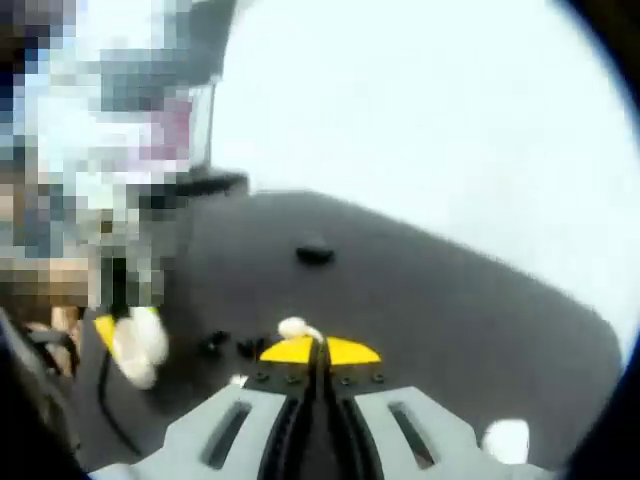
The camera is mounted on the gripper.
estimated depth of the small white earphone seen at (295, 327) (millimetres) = 118
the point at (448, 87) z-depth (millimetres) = 322
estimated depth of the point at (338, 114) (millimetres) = 620
